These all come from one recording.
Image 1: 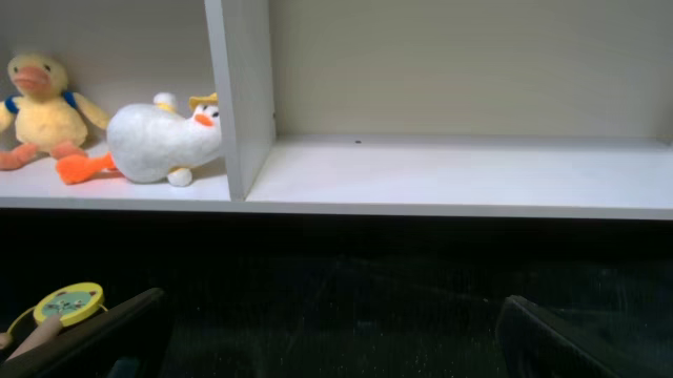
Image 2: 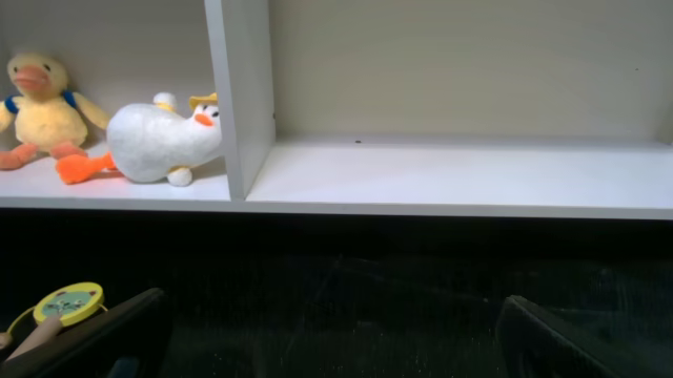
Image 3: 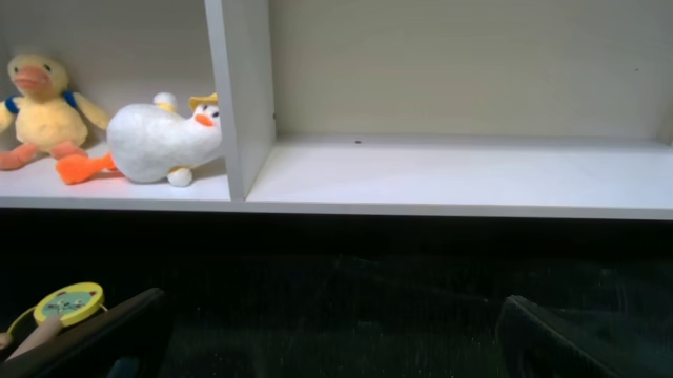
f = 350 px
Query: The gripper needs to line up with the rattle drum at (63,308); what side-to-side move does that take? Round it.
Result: Left: 9 in.
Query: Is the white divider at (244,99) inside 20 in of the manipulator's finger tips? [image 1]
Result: Yes.
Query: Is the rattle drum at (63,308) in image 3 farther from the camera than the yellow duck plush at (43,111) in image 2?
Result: No.
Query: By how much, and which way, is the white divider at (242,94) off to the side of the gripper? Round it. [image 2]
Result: Left: 3 in.
